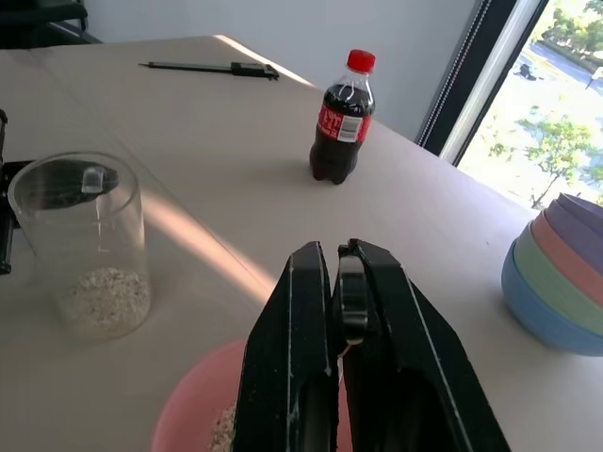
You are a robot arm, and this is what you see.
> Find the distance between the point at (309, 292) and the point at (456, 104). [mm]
Approximately 779 mm.
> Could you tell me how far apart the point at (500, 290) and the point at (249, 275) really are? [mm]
Approximately 262 mm.
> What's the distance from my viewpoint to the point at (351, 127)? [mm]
Approximately 405 mm.
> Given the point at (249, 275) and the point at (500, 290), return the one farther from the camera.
The point at (500, 290).
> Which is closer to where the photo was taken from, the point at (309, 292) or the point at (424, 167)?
The point at (309, 292).
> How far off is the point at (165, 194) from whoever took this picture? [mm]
Approximately 394 mm.
